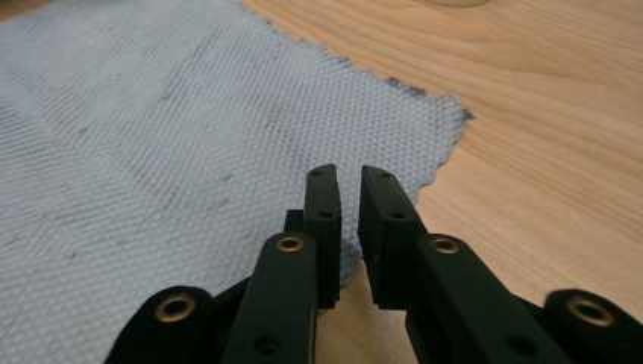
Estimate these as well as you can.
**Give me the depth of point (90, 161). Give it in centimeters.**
About 13.4 cm from the camera.

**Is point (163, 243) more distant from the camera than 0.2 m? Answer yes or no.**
No

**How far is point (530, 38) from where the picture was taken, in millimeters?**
Somewhere near 183 mm.

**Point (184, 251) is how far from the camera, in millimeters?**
Its depth is about 99 mm.

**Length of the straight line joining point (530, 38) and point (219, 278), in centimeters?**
Approximately 20.2 cm.

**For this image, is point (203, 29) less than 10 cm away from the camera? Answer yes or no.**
No

